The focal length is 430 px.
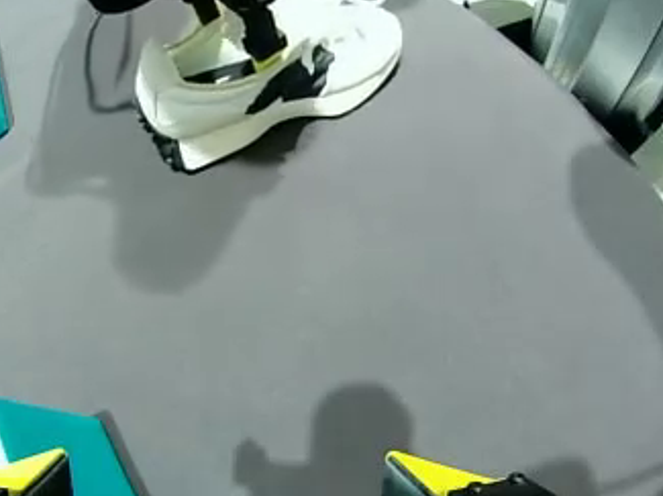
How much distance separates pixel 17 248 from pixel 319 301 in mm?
310

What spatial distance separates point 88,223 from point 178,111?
0.467 ft

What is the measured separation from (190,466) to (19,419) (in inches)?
5.44

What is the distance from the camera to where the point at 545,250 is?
36.5 cm

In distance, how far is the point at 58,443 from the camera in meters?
0.208

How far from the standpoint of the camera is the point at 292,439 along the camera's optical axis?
0.957 ft

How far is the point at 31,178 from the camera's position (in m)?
0.392

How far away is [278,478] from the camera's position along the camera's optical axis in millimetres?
278

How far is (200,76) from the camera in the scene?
0.373m

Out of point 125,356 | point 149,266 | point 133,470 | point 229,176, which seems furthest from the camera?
point 229,176

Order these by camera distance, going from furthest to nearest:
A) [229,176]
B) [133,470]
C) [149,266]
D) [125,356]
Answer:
[229,176] > [149,266] > [125,356] > [133,470]

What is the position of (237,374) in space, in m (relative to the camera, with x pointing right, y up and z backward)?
(-0.070, -0.095, -0.311)

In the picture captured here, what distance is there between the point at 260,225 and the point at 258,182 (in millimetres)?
45

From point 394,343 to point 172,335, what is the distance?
17.6 centimetres

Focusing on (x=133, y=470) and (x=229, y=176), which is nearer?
(x=133, y=470)

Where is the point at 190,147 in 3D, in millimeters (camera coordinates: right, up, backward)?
(-124, 93, -371)

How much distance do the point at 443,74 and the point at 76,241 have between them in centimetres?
42.9

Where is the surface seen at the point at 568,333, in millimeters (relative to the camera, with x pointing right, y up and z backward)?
(210, -65, -332)

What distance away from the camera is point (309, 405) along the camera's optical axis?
0.303 meters

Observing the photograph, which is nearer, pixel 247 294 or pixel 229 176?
pixel 247 294

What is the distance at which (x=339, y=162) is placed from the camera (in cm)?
39.7

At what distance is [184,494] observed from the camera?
0.268 metres

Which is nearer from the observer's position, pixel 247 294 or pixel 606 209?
pixel 247 294
